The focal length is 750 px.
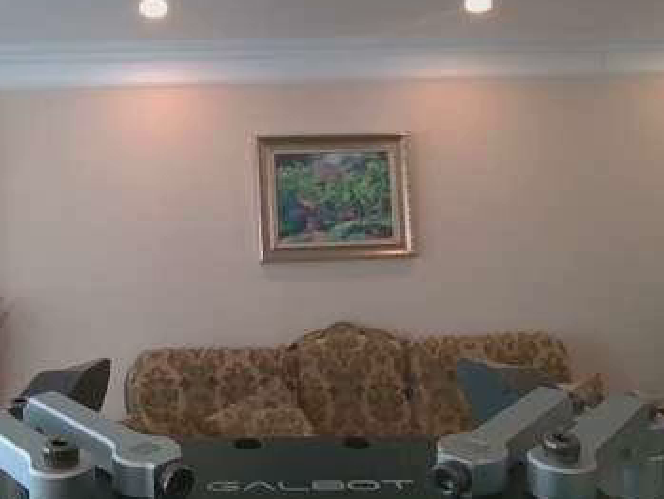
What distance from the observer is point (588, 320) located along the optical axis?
404.6 cm

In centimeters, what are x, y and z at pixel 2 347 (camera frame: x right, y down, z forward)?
(-157.7, 47.5, 347.9)

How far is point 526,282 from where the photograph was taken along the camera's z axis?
4009 millimetres

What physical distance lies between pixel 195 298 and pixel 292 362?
597 mm

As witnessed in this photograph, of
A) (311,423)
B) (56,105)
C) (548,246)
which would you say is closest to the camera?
(311,423)

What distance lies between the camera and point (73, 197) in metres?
3.62

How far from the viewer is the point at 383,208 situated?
390.3 cm

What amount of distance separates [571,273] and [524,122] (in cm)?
82.7

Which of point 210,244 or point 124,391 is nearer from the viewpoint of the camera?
point 124,391

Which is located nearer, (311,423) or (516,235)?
(311,423)

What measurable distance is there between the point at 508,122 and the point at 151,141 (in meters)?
1.89

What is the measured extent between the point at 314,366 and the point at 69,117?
173.7 centimetres

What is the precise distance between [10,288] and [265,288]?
124.7cm

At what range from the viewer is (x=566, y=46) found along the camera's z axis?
165.48 inches

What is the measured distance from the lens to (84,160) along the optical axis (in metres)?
3.64

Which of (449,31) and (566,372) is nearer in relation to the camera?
(566,372)

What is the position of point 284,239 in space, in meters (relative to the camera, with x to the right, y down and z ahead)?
(-0.245, -0.054, 3.793)

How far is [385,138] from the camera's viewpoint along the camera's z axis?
392.3cm

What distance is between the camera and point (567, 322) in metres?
4.03

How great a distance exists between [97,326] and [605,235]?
266.1 cm

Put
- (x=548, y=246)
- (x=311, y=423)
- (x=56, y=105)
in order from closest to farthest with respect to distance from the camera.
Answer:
(x=311, y=423) < (x=56, y=105) < (x=548, y=246)

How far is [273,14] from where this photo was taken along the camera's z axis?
11.526 feet

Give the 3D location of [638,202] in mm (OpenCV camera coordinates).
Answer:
(1617, -255, 4176)
